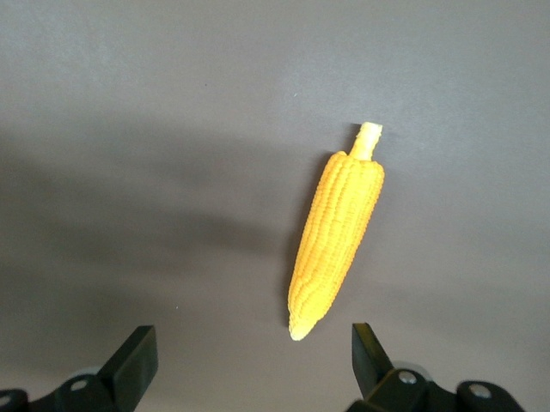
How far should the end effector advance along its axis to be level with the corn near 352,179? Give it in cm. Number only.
10.1

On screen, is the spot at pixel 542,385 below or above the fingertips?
below

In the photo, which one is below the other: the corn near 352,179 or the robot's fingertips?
the robot's fingertips

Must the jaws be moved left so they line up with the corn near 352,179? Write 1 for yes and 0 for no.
0

